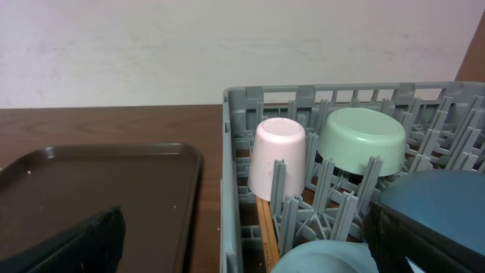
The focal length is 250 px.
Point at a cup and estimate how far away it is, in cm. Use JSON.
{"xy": [278, 145], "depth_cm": 26.4}
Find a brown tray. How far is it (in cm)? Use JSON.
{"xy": [66, 181], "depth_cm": 36.7}
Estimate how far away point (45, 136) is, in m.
0.487
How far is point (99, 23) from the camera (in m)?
0.525
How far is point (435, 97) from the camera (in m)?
0.489
